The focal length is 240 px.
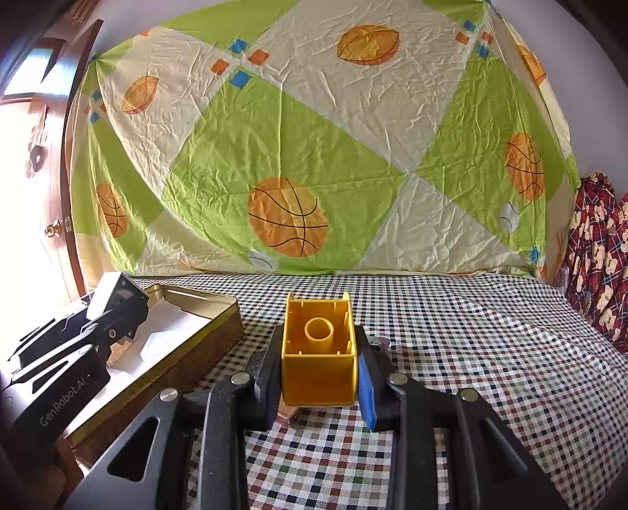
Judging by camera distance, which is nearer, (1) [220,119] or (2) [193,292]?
(2) [193,292]

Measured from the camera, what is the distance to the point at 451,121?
354mm

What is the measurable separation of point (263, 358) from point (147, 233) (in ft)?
1.943

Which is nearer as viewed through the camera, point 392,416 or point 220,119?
point 392,416

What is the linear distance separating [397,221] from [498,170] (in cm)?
26.8

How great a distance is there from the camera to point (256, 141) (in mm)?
403

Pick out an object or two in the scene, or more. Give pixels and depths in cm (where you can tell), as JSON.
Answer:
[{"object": "tin", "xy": [204, 310], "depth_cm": 33.8}, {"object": "hollow yellow block", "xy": [318, 349]}]

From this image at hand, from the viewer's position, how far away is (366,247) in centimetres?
45.6

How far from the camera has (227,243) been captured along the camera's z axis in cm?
49.4

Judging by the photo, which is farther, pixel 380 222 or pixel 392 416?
pixel 380 222

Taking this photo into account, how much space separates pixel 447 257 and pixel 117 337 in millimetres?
517

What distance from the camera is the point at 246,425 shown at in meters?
0.062

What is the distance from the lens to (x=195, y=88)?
0.365 m

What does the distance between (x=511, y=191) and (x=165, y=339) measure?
2.210ft

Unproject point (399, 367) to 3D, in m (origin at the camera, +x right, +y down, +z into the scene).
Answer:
(0.090, 0.106, 0.236)

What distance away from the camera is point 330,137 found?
39.4 cm

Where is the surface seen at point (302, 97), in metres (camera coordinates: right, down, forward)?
(-0.026, -0.327, 0.370)

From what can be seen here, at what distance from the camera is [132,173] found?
45.2cm
